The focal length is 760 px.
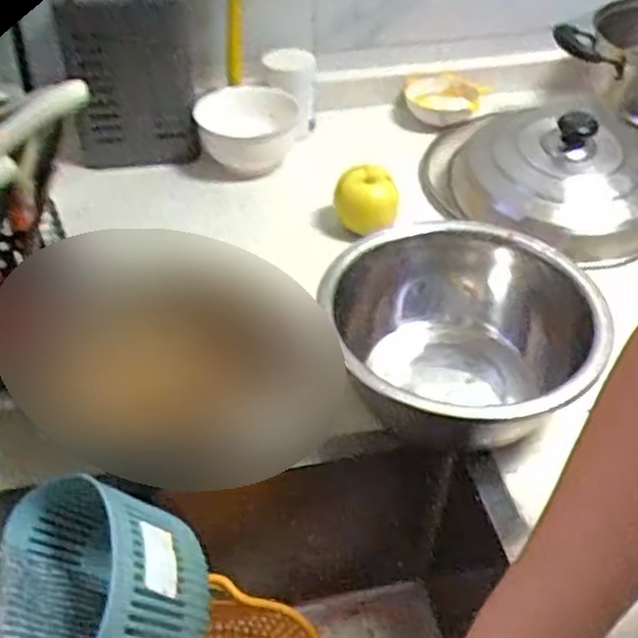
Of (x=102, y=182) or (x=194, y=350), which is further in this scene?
(x=102, y=182)

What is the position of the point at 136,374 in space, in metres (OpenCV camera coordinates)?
(-0.155, 0.047, 0.638)

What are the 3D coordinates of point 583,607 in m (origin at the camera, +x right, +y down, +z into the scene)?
(0.140, 0.153, 0.404)

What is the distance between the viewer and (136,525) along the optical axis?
0.517 m

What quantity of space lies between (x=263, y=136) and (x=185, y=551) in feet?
1.761

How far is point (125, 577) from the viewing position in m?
0.477

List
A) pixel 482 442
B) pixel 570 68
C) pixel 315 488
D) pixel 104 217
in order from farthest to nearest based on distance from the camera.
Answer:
pixel 570 68
pixel 104 217
pixel 315 488
pixel 482 442

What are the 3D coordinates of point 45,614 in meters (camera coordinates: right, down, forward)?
(-0.189, 0.204, 0.523)

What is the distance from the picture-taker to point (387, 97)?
3.430 feet

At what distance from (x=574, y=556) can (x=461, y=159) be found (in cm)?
56.6

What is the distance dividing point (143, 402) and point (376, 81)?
59.0cm

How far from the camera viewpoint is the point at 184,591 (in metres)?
0.519

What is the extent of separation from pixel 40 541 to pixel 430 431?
0.308m

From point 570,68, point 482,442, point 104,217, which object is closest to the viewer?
point 482,442

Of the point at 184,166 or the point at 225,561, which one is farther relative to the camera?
the point at 184,166

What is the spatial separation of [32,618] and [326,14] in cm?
80.3

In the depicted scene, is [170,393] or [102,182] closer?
[170,393]

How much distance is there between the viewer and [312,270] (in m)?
0.985

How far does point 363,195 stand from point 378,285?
0.142 meters

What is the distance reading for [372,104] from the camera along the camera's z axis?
3.426 ft

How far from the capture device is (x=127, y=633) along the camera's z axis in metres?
0.470

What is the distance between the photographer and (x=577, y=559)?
40.7 centimetres

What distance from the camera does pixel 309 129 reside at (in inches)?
39.28
